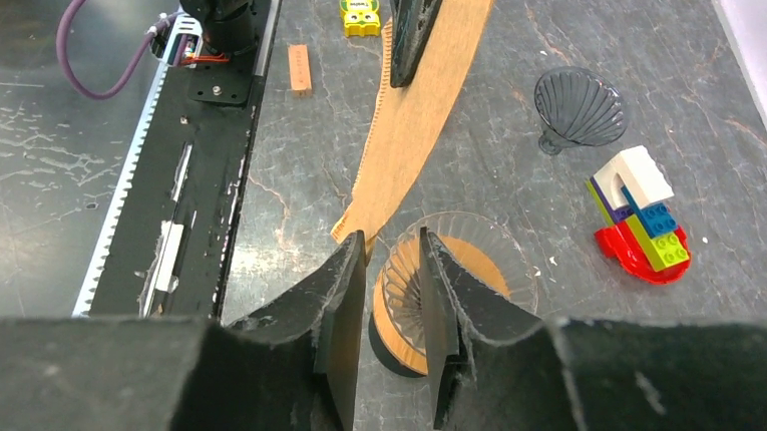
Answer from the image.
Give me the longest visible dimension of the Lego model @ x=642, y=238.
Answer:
Approximately 14.4 centimeters
